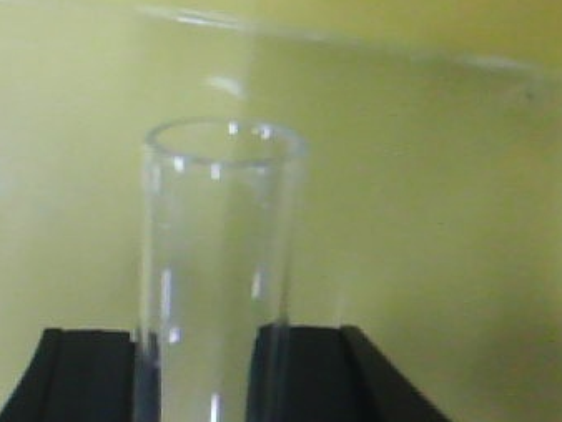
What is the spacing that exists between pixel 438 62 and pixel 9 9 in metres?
0.097

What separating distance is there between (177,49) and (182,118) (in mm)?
15

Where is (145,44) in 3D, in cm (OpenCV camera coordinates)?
(-2.9, -3.6, 17.1)

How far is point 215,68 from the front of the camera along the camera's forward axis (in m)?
0.167

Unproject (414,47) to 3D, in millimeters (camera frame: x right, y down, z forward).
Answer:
(24, -30, 151)

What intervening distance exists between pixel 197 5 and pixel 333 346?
0.083 metres

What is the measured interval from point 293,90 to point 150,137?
0.031 m

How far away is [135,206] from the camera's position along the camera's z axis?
0.172m

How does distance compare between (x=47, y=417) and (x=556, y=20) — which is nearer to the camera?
(x=47, y=417)

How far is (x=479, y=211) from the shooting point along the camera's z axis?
152mm

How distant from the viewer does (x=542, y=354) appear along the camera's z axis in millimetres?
149

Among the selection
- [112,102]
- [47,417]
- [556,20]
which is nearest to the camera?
[47,417]

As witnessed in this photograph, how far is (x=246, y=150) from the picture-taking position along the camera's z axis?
16.4 cm

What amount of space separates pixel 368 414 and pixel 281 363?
1.5cm

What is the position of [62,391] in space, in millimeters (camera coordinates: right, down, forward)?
(-26, 21, 96)

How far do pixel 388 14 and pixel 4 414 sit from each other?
0.092m

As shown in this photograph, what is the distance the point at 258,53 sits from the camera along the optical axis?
0.163 metres

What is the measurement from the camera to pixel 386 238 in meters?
0.157

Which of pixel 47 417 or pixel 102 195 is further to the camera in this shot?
pixel 102 195

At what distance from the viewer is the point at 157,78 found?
171 millimetres

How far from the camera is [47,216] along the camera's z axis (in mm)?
179

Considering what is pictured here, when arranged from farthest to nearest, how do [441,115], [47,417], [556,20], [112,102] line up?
[112,102] > [441,115] > [556,20] > [47,417]

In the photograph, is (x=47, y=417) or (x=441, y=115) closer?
(x=47, y=417)
